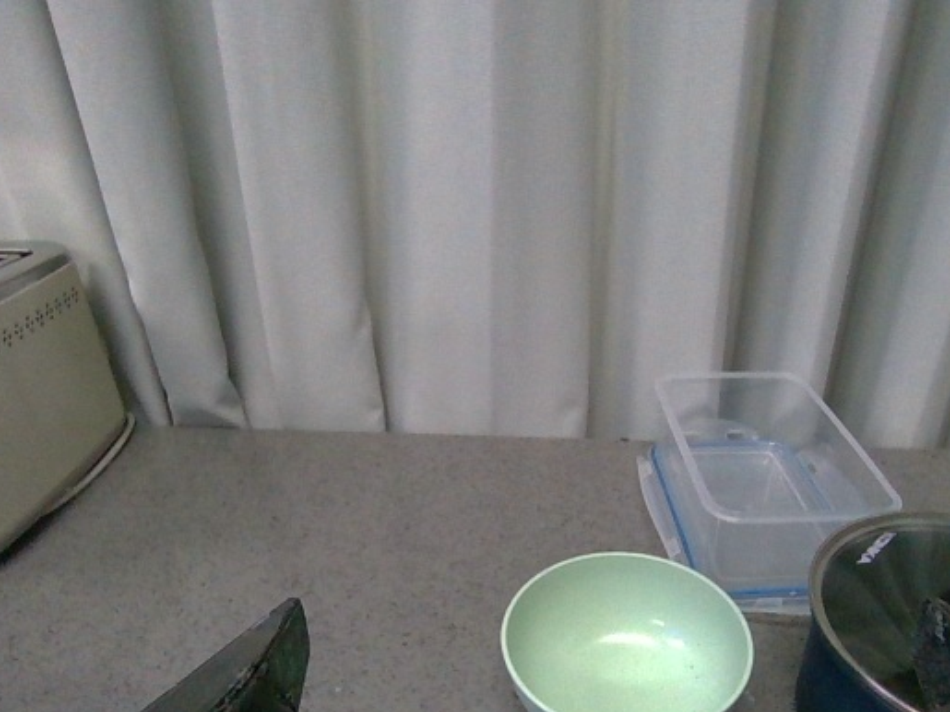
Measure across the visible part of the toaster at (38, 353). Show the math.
Actual span ~ 21.9 cm
Edges: (38, 244), (38, 519)
Span in the image = 519 - 244 = 275 px
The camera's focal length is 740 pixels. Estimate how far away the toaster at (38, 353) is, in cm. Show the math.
Distance from the camera = focal length * actual span / span in the image = 740 * 21.9 / 275 = 58.9 cm
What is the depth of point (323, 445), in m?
0.677
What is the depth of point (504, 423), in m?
0.680
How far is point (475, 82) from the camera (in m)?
0.528
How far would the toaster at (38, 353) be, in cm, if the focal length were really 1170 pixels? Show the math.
Distance from the camera = focal length * actual span / span in the image = 1170 * 21.9 / 275 = 93.2 cm
